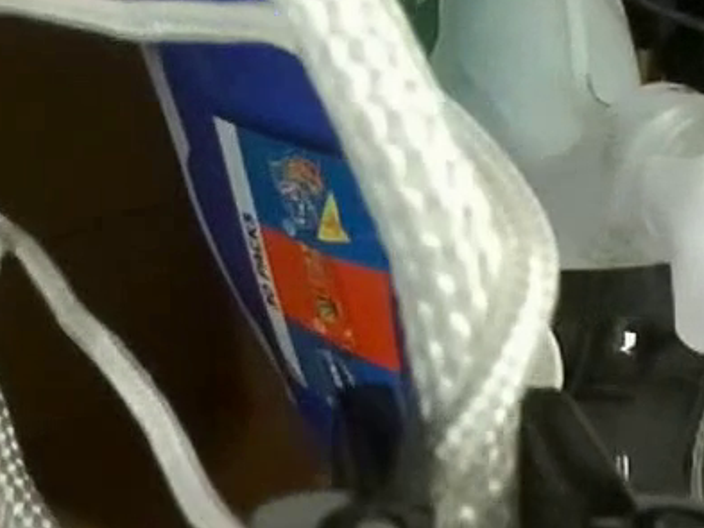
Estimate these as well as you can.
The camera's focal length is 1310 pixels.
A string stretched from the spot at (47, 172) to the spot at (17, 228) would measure 2.7 cm.
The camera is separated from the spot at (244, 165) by 33.2 cm.
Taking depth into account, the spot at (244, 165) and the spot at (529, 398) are 17.8 cm apart.
